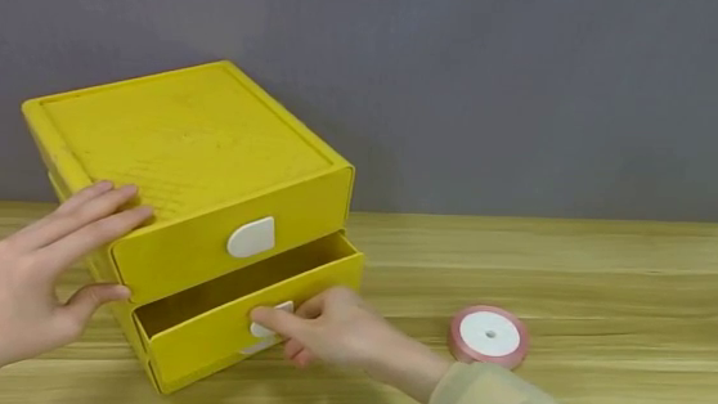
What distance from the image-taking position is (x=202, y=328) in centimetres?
41.5

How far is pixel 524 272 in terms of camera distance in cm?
67.4

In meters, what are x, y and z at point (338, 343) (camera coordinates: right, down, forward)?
(-0.014, 0.107, 0.390)

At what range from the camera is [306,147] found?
45.8 centimetres

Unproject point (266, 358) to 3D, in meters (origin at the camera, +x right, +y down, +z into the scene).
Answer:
(-0.090, 0.169, 0.551)

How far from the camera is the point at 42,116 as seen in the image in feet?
1.504

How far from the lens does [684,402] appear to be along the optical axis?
0.544 metres

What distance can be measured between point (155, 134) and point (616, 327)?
0.506 meters

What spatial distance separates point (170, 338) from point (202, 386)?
14.0 cm

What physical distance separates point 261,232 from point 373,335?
0.115m

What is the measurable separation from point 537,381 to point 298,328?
0.275 metres

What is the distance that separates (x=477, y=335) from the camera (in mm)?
568

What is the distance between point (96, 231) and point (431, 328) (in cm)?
36.7

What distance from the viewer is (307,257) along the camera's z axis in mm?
497

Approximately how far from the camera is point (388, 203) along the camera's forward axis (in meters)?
0.726

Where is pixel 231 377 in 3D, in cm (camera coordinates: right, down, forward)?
(-11.9, 18.1, 52.6)

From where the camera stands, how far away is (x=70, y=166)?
41.2 cm

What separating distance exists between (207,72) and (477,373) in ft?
1.209
